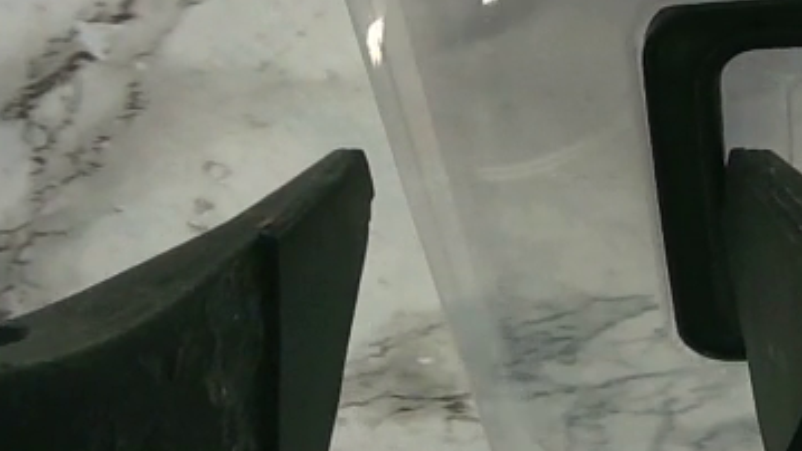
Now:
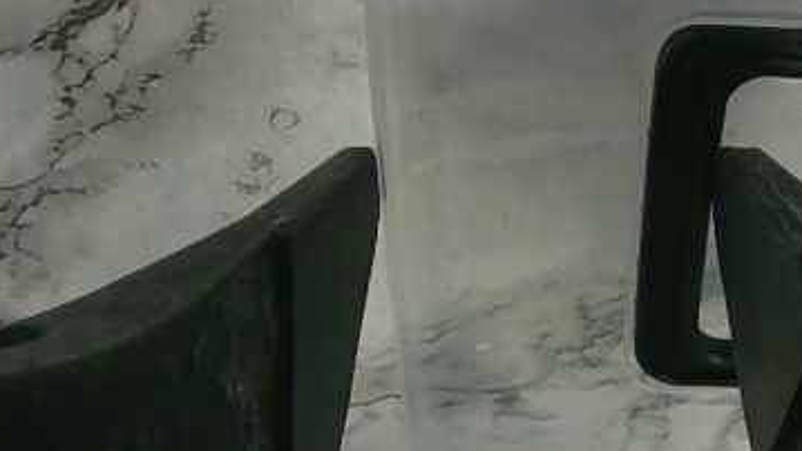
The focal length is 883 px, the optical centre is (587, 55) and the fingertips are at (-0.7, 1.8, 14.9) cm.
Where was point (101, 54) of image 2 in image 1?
[57, 121]
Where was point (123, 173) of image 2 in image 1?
[95, 217]
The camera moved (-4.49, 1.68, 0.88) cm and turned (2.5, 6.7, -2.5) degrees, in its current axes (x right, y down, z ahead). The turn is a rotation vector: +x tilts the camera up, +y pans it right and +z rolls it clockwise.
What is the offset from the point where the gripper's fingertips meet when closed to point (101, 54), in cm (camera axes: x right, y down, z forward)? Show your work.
Same point in image 1: (57, 121)
Lens distortion: small
Corrected for the turn = (57, 121) rotated by (-2.5, -6.7, 2.5) degrees = (-101, 139)
Shift in x = -101 - 101 = -202 px
Pixels from centre = -101 - 587 = -688 px
Depth = (focal length * move right - pixels from centre * move ahead) / shift = (883 * (-4.49) - (-688) * 0.88) / (-202) = (-3964.67 - (-605.44)) / (-202) = -3359.23 / (-202) = 16.6 cm
Right of the camera = (x - centre x) * depth / focal length = (101 - 587) * 16.6 / 883 = -9.1 cm
Down from the camera = (y - centre y) * depth / focal length = (54 - 55) * 16.6 / 883 = 0.0 cm
Offset = (right, down, depth) - fingertips = (-9.1, 0.0, 16.6) - (-0.7, 1.8, 14.9) = (-8.4, -1.8, 1.7) cm
Between the fingers? no
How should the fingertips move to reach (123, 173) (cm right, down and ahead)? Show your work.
Same point in image 1: (95, 217)
Lens distortion: small
Corrected for the turn = (95, 217) rotated by (-2.5, -6.7, 2.5) degrees = (-64, 246)
Shift in x = -64 - 123 = -187 px
Pixels from centre = -64 - 587 = -651 px
Depth = (focal length * move right - pixels from centre * move ahead) / shift = (883 * (-4.49) - (-651) * 0.88) / (-187) = (-3964.67 - (-572.88)) / (-187) = -3391.79 / (-187) = 18.1 cm
Right of the camera = (x - centre x) * depth / focal length = (123 - 587) * 18.1 / 883 = -9.5 cm
Down from the camera = (y - centre y) * depth / focal length = (173 - 55) * 18.1 / 883 = 2.4 cm
Offset = (right, down, depth) - fingertips = (-9.5, 2.4, 18.1) - (-0.7, 1.8, 14.9) = (-8.8, 0.6, 3.2) cm
Between the fingers? no
